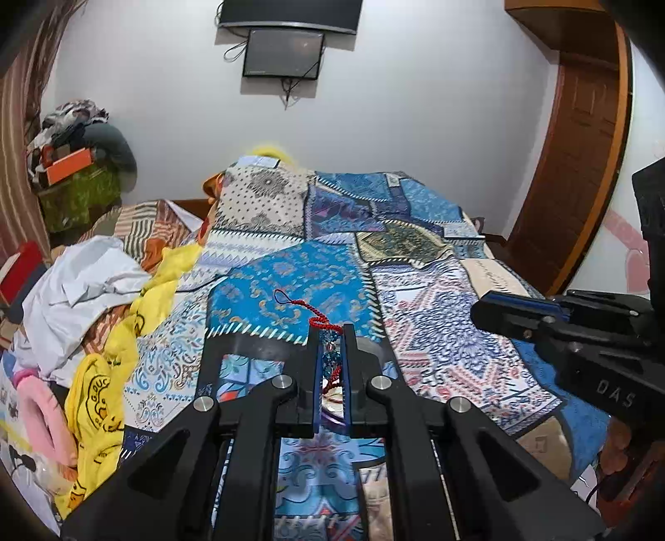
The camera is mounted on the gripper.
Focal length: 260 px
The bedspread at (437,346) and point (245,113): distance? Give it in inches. 56.3
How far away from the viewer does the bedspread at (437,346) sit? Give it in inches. 10.0
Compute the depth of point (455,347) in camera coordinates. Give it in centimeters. 24.8
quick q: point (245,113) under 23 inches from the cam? No.
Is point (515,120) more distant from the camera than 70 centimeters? Yes.
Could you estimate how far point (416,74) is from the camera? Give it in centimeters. 113.9
